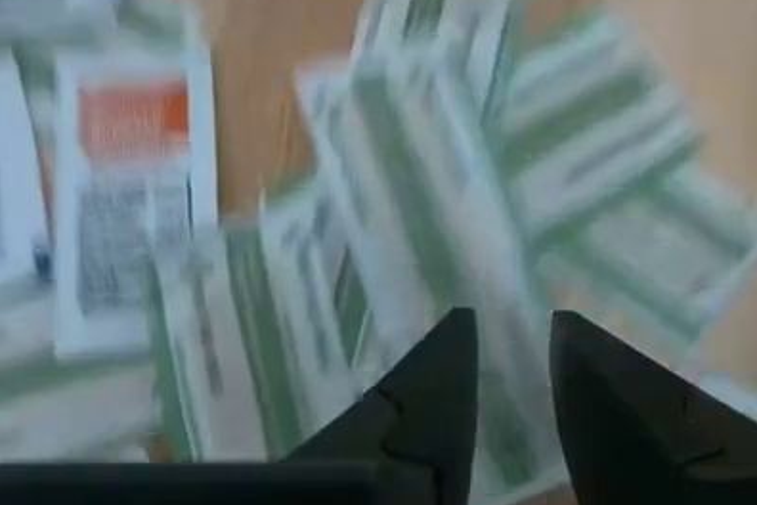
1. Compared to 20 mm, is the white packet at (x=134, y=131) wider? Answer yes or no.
yes
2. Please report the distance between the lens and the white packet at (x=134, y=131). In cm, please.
12.4 cm
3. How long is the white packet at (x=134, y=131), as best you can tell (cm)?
6.1 cm
